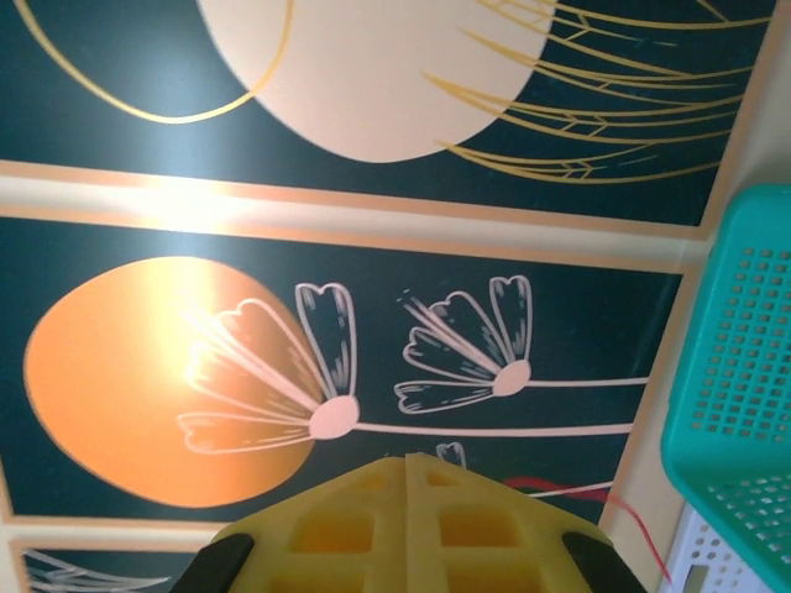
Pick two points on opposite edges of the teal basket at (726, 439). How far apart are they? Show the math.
Actual size ≈ 25.4 cm
Opposite edges: (726, 213), (726, 541)
Size in the image = 541 - 213 = 328 px
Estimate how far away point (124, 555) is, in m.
0.51
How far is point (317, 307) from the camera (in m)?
0.42
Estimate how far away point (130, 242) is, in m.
0.39
